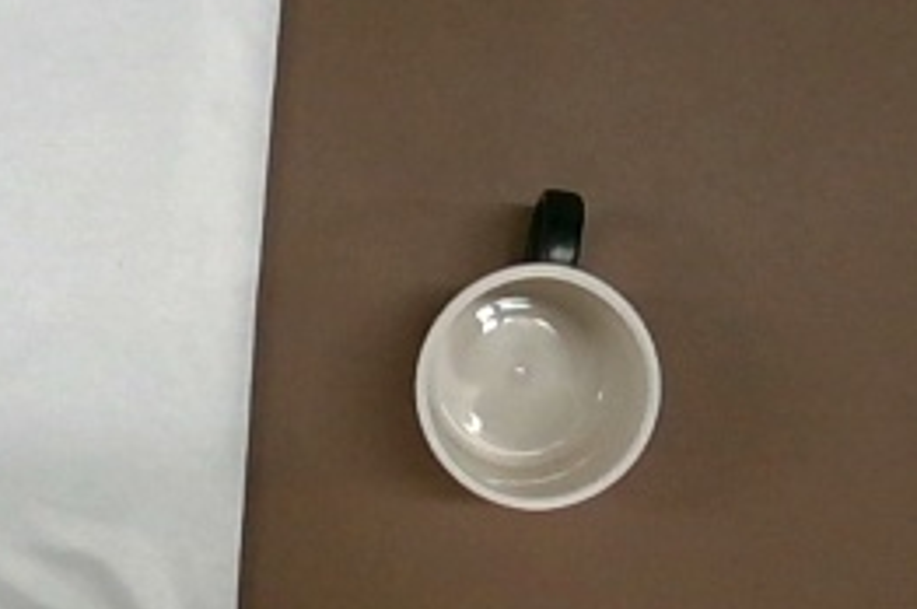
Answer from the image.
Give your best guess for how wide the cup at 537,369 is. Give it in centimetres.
Around 10.3 cm
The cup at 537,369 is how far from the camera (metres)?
Around 0.604 m
